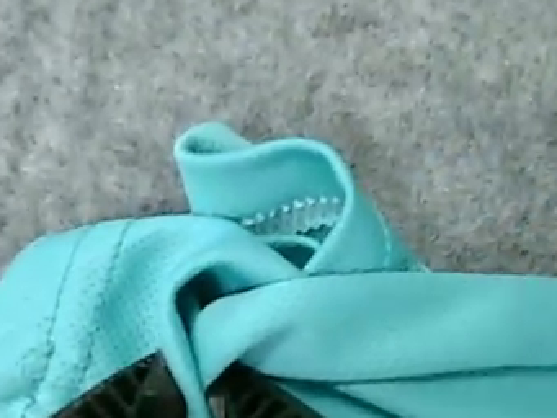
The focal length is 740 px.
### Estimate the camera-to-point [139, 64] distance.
136 mm

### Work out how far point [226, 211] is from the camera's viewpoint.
129 mm

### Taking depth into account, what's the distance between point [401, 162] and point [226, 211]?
34 mm

